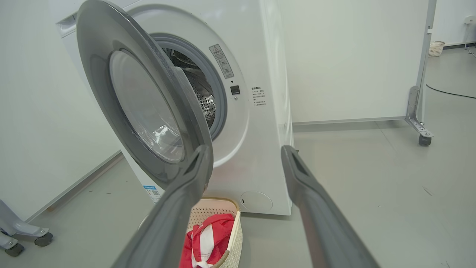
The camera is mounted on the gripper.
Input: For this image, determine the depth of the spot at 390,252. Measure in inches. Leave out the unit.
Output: 18.3
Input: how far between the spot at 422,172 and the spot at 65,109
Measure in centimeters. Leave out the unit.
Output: 180.8
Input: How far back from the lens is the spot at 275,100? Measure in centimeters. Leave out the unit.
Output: 42.3
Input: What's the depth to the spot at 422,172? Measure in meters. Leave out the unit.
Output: 0.661
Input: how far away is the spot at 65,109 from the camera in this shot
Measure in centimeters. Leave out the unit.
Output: 105.5
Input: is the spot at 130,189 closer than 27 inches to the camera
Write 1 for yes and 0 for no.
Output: 0
